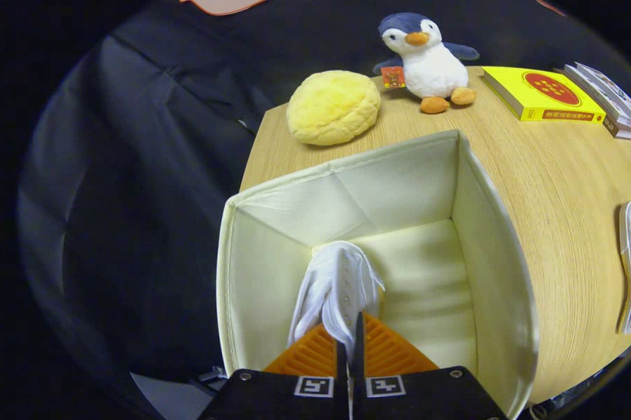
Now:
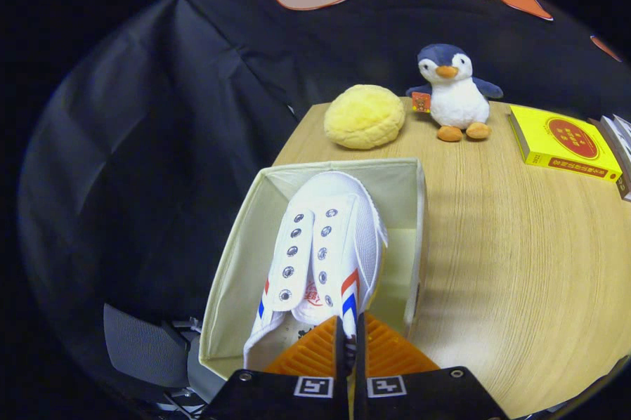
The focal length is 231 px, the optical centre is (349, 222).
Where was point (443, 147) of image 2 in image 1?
[432, 121]
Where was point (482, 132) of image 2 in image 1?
[468, 96]
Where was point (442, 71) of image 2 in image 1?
[412, 39]
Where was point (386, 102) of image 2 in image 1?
[356, 82]
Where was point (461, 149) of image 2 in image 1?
[452, 119]
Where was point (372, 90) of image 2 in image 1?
[335, 74]
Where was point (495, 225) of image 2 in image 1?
[522, 192]
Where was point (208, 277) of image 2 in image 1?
[211, 324]
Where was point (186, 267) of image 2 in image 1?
[187, 318]
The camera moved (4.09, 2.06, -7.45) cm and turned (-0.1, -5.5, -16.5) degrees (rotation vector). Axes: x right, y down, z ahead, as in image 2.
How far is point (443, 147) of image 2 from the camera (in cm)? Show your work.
In image 1: (432, 121)
Lens distortion: too large to triangulate
Depth by eye ≈ 39.7 cm
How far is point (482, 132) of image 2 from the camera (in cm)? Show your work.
In image 1: (468, 96)
Lens distortion: too large to triangulate
Depth by eye ≈ 35.0 cm
